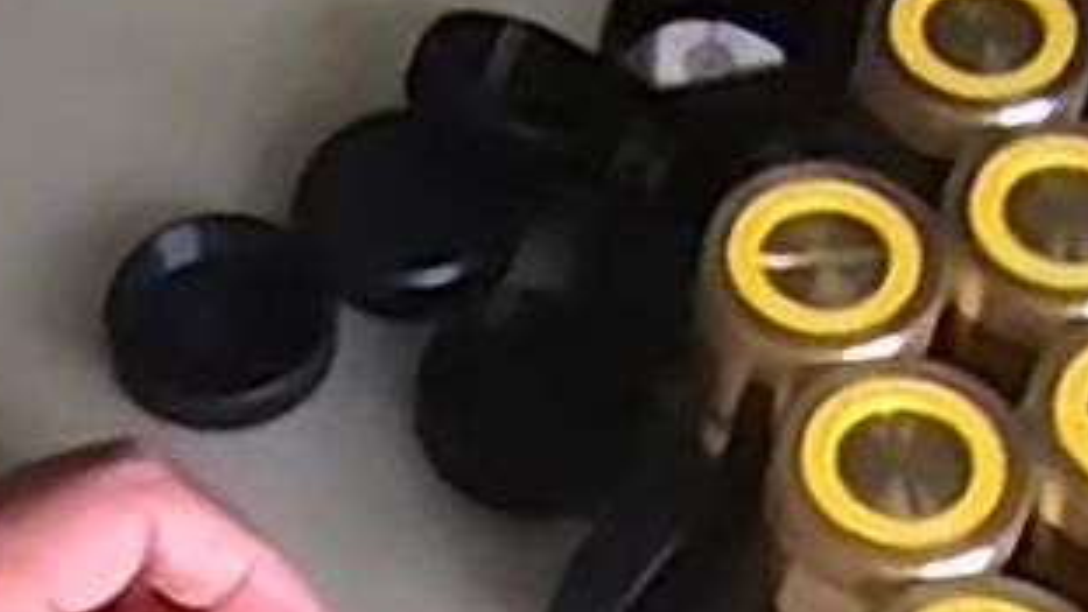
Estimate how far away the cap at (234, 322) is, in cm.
48.2
